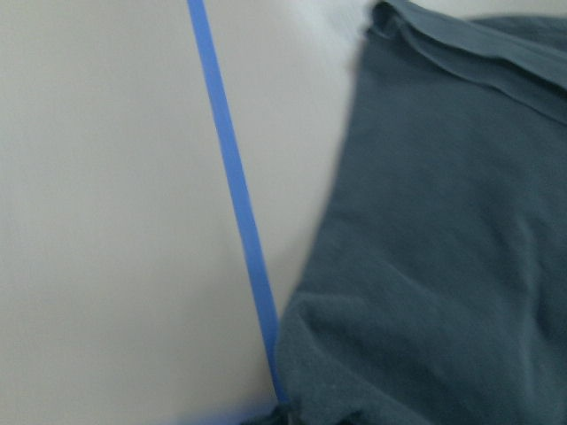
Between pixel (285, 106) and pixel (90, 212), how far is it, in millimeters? Best guess: 126 millimeters.
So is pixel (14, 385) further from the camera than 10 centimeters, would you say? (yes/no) yes
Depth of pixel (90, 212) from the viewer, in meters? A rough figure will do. The depth is 0.23 meters.
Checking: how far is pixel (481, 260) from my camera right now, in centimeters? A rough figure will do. Around 23 centimeters.
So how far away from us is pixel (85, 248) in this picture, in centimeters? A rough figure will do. It's about 22 centimeters away.
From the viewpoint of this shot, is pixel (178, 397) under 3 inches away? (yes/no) no
